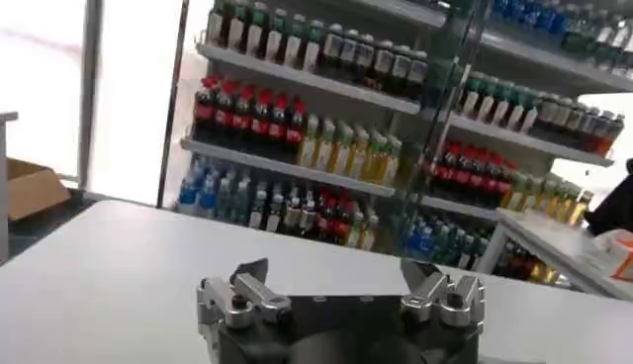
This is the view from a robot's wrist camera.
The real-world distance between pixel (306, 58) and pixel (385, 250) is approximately 3 ft.
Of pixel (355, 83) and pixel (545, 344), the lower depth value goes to pixel (545, 344).
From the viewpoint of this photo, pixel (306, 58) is 4 ft away.
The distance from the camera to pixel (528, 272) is 5 ft.
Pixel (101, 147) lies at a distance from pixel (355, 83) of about 5 ft.
